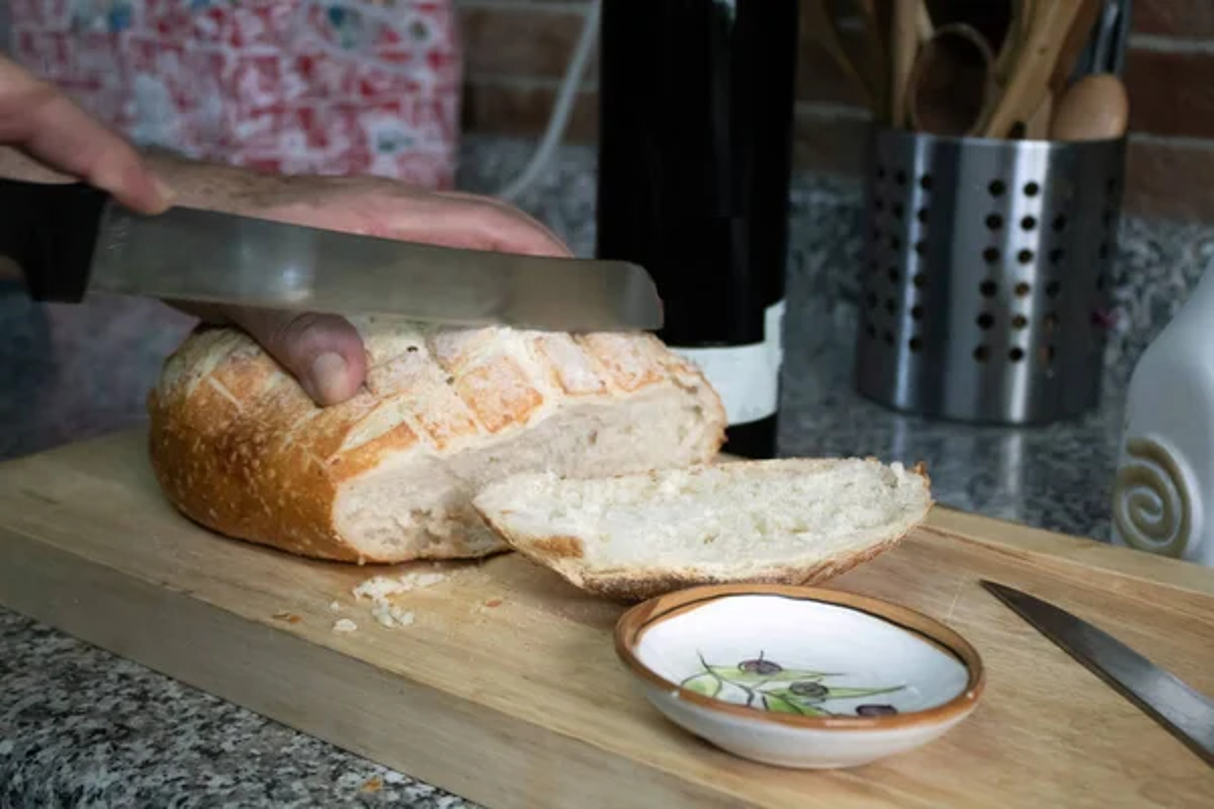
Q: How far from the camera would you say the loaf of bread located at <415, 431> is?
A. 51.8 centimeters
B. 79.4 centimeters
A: B. 79.4 centimeters
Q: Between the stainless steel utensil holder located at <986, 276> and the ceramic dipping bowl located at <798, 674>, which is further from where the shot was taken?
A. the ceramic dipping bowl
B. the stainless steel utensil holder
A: B. the stainless steel utensil holder
